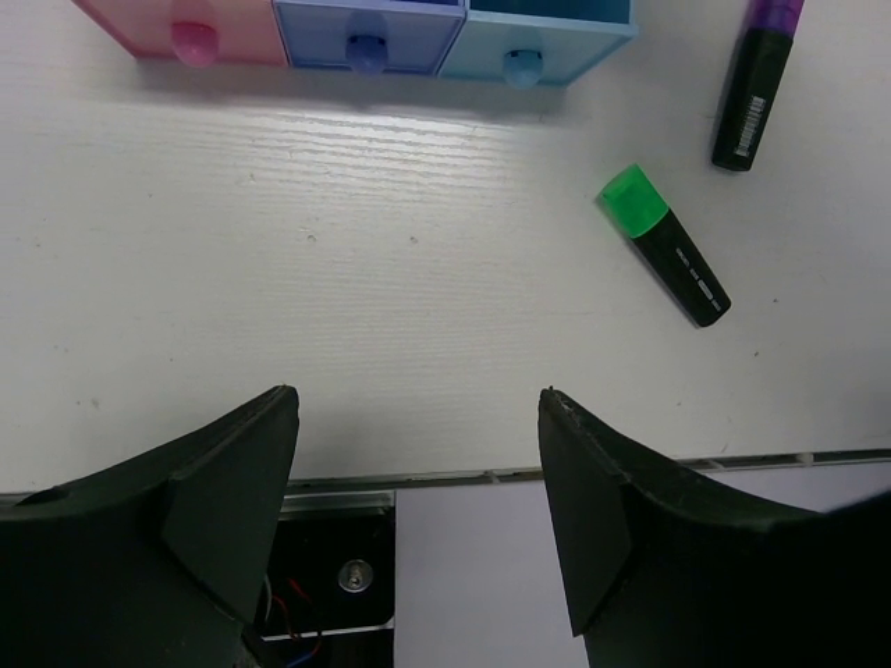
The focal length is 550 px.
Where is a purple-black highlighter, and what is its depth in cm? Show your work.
Position in the image: (766, 48)
Endpoints: (733, 74), (777, 88)
Span in pixels = sqrt((777 - 733)^2 + (88 - 74)^2) = 46 px
Physical span ≈ 2.5 cm
Distance = focal length * physical span / span in pixels = 550 * 2.5 / 46 = 29.9 cm
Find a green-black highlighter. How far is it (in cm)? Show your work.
Position in the image: (642, 215)
Endpoints: (648, 262), (687, 233)
Span in pixels = sqrt((687 - 648)^2 + (262 - 233)^2) = 49 px
Physical span ≈ 2.6 cm
Distance = focal length * physical span / span in pixels = 550 * 2.6 / 49 = 29.2 cm
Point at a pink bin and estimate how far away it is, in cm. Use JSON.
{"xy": [202, 34], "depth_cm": 22.6}
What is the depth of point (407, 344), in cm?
30.4
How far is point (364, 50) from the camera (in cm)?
23.7
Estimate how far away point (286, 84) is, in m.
0.274
